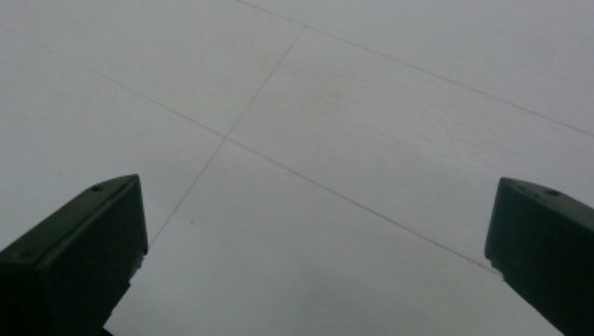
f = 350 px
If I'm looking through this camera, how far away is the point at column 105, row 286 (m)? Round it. 0.07 m.
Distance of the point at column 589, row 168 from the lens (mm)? 182 mm.
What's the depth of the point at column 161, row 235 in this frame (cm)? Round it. 17 cm.
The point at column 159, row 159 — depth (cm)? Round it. 19 cm.
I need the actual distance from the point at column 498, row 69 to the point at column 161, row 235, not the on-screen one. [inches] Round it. 8 in.
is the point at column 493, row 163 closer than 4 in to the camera No.
